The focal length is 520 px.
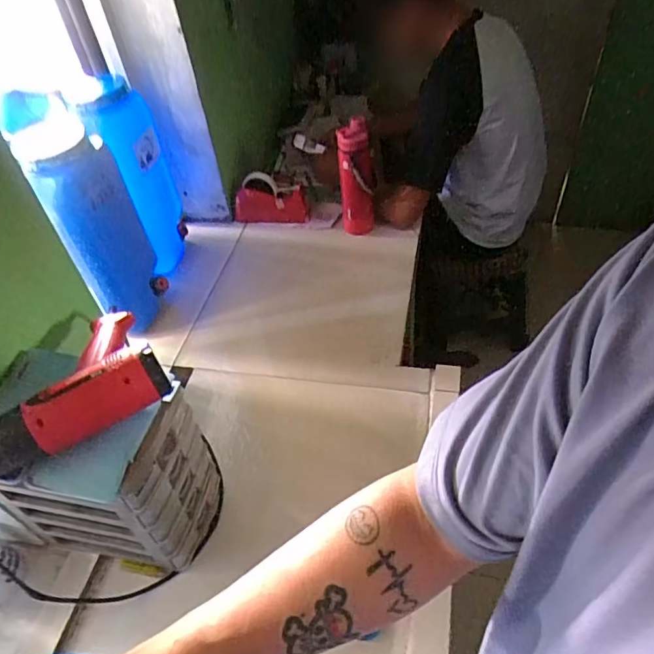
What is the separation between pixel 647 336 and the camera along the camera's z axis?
0.728ft

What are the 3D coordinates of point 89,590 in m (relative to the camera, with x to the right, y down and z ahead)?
(-0.344, 0.383, 0.755)

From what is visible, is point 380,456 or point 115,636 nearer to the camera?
point 115,636

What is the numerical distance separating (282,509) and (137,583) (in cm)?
23.5

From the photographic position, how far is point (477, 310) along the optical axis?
5.897 ft

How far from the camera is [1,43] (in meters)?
1.088

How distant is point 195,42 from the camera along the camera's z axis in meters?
1.480

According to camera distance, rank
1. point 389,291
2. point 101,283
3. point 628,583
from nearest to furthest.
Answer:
point 628,583 < point 101,283 < point 389,291

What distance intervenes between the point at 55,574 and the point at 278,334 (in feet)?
1.858

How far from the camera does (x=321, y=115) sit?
174.9 centimetres

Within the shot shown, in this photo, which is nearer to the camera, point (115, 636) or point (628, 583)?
point (628, 583)

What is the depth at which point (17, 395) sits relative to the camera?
2.269ft

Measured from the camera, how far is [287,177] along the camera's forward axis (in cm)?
153.7

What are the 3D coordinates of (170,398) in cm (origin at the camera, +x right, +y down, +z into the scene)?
(-19.5, 8.9, 65.0)

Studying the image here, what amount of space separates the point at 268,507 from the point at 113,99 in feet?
2.574

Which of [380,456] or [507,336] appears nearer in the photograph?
[380,456]

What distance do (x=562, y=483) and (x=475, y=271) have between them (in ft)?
4.784

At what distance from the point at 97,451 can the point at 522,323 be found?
5.364 feet

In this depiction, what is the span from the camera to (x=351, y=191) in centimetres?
124.7

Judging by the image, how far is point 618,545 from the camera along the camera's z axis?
9.53 inches

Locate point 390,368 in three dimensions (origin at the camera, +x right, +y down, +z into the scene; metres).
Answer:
(0.124, 0.080, 1.003)

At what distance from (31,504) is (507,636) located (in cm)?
59.1

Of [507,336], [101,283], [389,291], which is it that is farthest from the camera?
[507,336]
